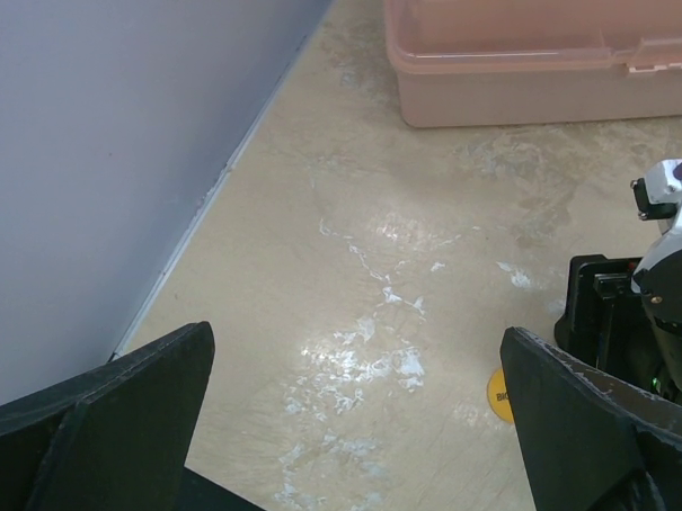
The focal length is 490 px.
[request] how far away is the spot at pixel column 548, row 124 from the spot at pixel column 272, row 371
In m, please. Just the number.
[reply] 0.347
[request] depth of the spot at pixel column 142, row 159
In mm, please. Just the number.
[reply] 413
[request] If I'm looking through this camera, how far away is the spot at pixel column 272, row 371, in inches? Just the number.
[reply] 16.5
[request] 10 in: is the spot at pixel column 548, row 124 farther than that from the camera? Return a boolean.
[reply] true
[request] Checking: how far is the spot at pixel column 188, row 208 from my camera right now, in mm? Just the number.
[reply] 474
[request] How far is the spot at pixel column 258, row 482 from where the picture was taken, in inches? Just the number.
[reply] 15.5
